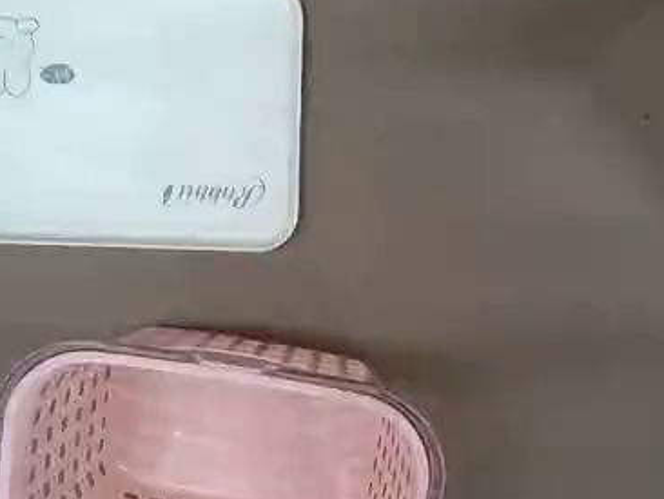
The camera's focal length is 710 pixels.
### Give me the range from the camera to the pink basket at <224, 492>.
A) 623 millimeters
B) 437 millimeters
A

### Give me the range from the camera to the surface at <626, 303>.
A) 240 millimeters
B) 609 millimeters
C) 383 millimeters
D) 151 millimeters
B

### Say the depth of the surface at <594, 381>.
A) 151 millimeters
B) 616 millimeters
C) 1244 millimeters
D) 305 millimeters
B

